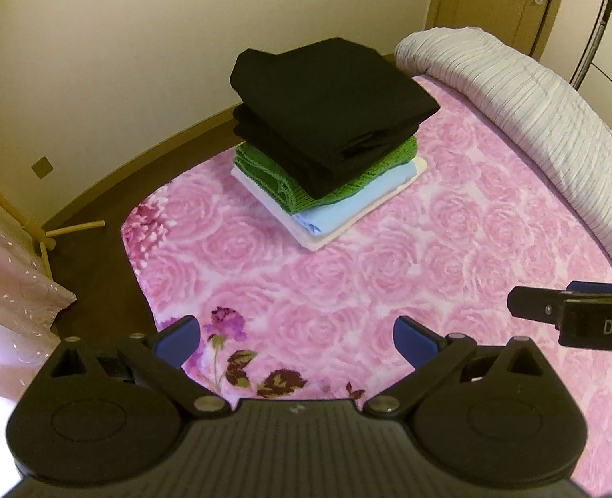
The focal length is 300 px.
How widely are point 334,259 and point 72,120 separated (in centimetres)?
124.0

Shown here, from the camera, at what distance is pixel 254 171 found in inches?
18.29

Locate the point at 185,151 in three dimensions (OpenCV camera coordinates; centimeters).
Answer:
(-61.6, -49.7, 138.1)

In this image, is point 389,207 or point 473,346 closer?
point 473,346

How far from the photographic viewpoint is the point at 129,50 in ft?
2.80

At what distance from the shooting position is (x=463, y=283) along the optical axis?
1.608 ft

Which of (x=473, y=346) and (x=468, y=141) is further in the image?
(x=468, y=141)

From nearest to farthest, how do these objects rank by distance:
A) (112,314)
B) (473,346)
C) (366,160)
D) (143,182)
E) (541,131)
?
(473,346)
(366,160)
(541,131)
(112,314)
(143,182)

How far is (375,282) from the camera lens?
484 millimetres

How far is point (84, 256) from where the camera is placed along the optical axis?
108.3 centimetres

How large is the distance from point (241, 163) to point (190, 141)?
3.794ft

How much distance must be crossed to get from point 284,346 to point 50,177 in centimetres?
135.4

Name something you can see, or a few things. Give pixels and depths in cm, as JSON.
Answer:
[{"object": "pink bedspread", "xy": [442, 271], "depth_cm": 50.1}]

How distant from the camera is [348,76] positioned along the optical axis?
0.38 meters

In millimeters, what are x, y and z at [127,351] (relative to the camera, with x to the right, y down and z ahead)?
(-56, 32, 78)

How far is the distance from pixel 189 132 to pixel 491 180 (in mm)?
1370

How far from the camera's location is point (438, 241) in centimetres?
53.1

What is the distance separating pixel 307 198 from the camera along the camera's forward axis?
416mm
